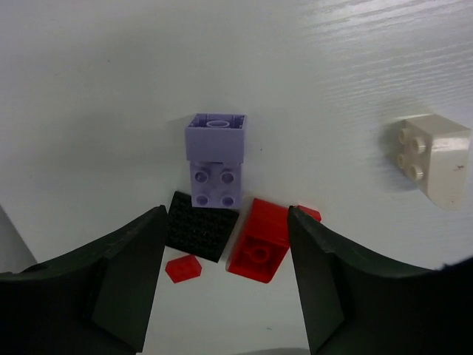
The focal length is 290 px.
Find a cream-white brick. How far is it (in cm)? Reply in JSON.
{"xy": [431, 160], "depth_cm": 14.9}
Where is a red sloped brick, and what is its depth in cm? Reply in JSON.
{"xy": [259, 240], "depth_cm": 19.2}
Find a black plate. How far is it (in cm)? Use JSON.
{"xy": [201, 226], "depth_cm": 21.0}
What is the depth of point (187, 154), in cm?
15.8
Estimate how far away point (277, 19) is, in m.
0.15
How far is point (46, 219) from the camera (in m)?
0.22
